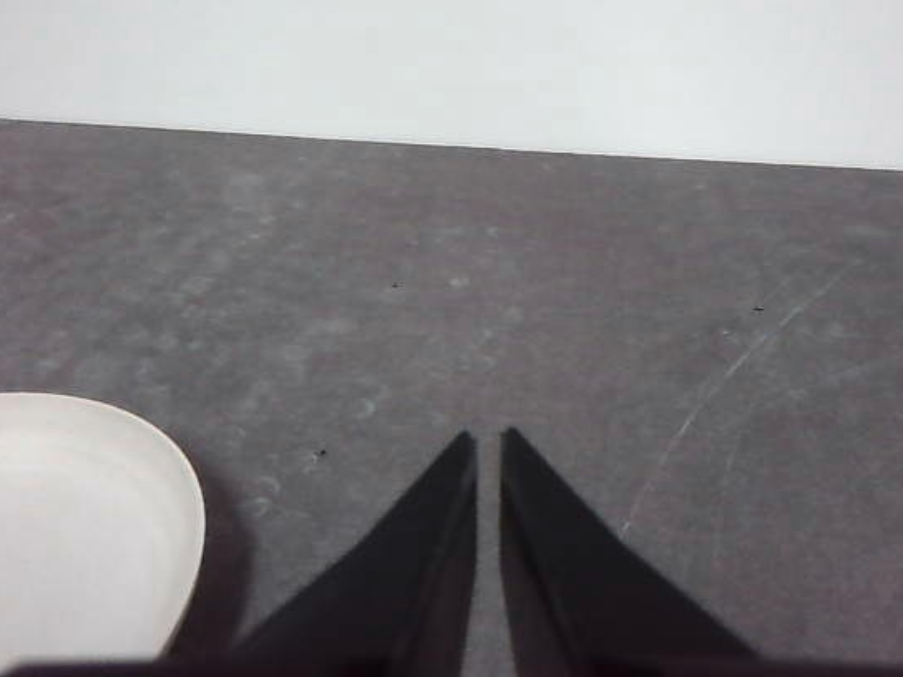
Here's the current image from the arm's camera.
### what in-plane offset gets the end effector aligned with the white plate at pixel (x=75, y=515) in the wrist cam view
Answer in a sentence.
Pointing the fingers straight at the white plate calls for a shift of 159mm left and 120mm down.

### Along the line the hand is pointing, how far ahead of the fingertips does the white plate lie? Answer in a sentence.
Ignoring sideways offset, the white plate is ahead of the fingertips along the gripper's pointing direction by 134mm.

